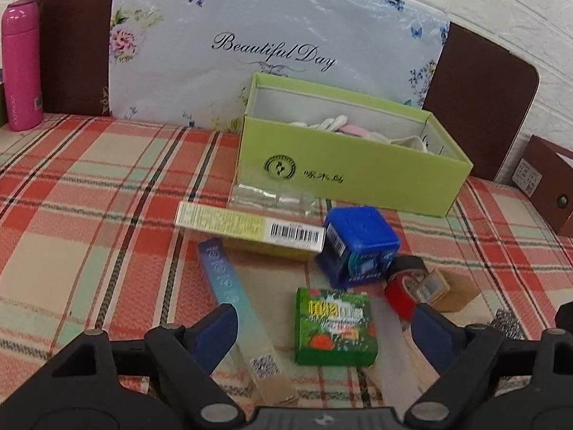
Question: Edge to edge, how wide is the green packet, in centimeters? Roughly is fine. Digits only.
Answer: 6

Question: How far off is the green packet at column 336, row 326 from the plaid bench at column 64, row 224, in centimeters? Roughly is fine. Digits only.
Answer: 27

